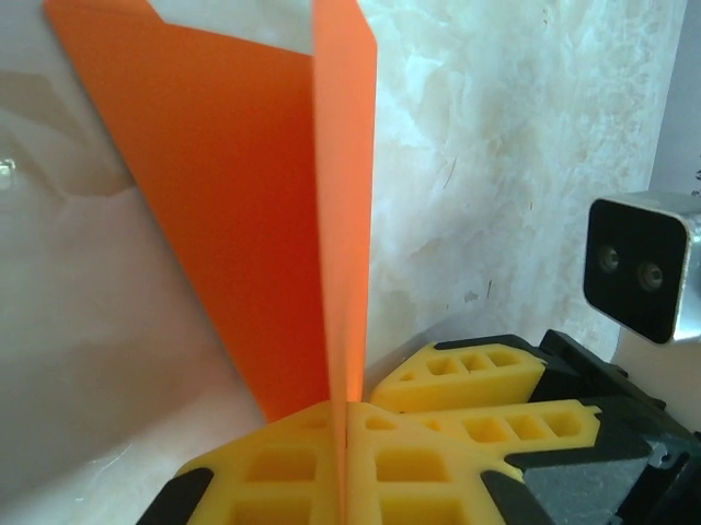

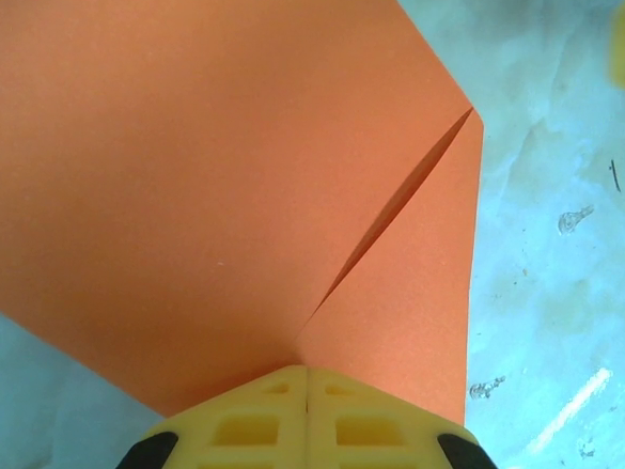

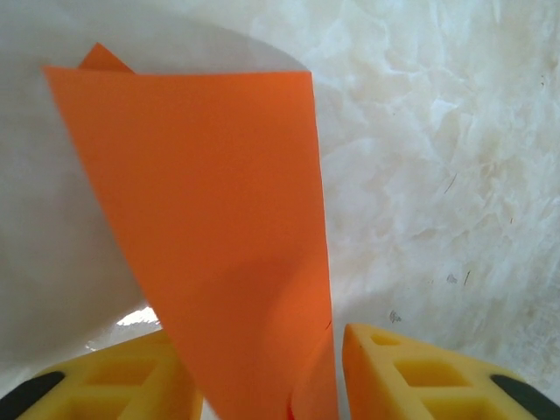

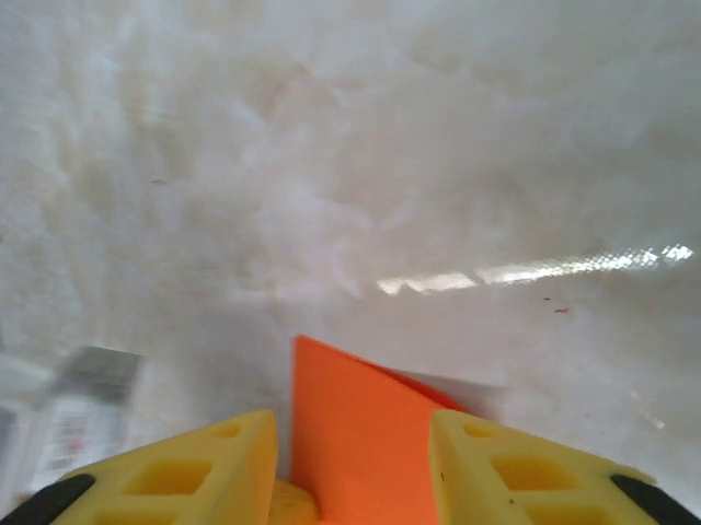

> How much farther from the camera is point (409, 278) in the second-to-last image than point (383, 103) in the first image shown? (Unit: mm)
51 mm
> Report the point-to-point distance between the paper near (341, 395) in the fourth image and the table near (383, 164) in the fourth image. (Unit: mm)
about 96 mm
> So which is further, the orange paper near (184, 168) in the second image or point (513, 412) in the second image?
point (513, 412) in the second image
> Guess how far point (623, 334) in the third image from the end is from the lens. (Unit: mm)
about 136 mm
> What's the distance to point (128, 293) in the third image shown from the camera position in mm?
about 100 mm
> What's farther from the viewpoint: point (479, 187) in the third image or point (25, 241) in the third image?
point (479, 187) in the third image
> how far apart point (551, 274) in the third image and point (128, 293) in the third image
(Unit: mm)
about 374 mm
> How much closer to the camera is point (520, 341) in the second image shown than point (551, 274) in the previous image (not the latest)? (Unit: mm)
199 mm
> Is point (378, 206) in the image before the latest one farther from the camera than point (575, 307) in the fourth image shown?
yes
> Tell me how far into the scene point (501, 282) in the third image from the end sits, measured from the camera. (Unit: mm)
about 112 mm
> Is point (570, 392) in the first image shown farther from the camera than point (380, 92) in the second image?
yes
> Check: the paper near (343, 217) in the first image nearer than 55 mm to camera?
no
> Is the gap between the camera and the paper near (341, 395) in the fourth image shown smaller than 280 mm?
yes
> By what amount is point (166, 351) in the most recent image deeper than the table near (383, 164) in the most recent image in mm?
about 118 mm
